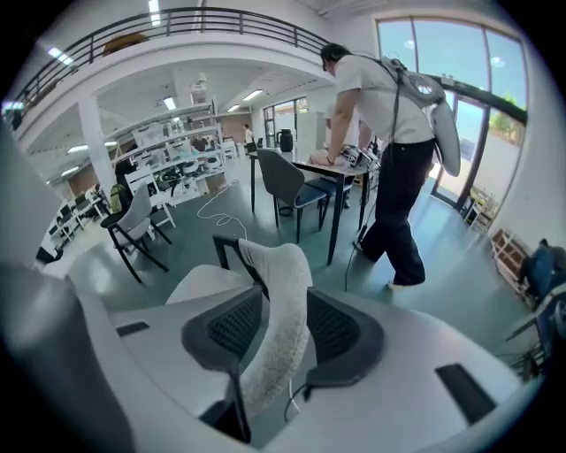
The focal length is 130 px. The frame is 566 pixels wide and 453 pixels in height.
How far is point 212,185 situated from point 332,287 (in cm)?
286.0

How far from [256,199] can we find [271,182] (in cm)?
110.4

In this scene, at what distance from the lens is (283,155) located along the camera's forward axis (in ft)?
3.65

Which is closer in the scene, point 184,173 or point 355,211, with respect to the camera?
point 355,211

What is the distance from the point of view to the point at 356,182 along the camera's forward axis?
8.486 ft

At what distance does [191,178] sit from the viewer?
2.09m

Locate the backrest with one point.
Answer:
(281, 284)

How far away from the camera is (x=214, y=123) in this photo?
73.46 inches

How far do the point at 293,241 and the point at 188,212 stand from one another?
175.5cm

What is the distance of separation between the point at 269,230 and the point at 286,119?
5.89 m

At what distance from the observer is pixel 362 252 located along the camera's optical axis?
1.16 meters

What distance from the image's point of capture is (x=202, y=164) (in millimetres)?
2313

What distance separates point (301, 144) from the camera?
14.515 feet

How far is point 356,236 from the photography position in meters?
1.33

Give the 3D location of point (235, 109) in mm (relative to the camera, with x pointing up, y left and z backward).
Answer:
(4986, 2072, -4604)

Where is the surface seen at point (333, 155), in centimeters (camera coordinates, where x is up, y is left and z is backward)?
(41.8, -30.7, -73.8)

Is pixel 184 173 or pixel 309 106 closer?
pixel 184 173

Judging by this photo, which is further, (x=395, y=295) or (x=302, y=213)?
(x=302, y=213)
